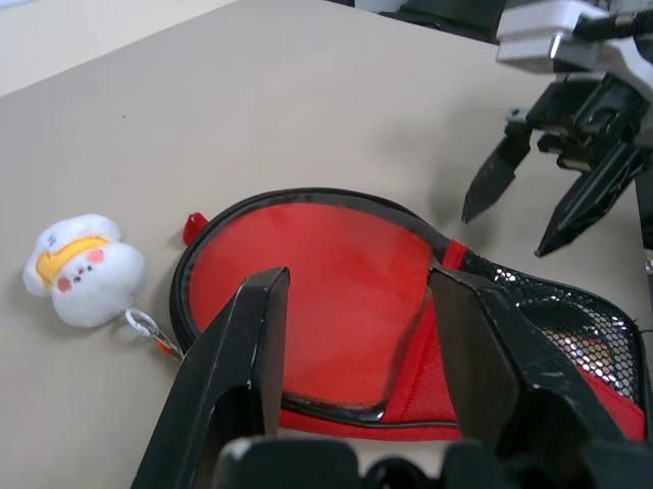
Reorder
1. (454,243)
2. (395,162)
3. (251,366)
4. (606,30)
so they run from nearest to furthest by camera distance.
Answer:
1. (251,366)
2. (606,30)
3. (454,243)
4. (395,162)

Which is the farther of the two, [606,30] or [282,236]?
[282,236]

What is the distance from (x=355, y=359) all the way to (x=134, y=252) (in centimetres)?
14.2

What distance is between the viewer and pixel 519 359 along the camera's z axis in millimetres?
64

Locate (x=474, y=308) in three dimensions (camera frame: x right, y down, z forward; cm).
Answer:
(2.8, 1.2, 7.6)

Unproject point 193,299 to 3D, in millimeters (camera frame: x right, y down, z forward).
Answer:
(-75, 30, 226)

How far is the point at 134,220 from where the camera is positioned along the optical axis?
0.891 ft

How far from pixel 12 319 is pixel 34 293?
0.017m

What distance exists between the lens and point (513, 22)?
0.681 feet

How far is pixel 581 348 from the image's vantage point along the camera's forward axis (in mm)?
219

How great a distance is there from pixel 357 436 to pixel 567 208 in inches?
6.50

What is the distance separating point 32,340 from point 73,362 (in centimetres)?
2.8

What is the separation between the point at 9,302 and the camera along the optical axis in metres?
0.224

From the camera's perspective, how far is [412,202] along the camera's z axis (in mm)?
327

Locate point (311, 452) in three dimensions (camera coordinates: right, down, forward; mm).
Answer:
(-2, 29, 57)

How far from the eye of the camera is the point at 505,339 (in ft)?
0.221

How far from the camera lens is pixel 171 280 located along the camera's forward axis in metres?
0.232

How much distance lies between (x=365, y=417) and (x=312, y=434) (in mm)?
27

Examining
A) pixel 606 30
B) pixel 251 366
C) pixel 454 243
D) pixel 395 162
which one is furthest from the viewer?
pixel 395 162

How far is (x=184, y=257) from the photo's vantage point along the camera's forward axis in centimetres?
24.0

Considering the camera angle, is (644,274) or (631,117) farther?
(644,274)

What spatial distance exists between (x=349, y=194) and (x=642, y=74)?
0.180m

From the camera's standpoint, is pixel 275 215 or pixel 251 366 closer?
pixel 251 366
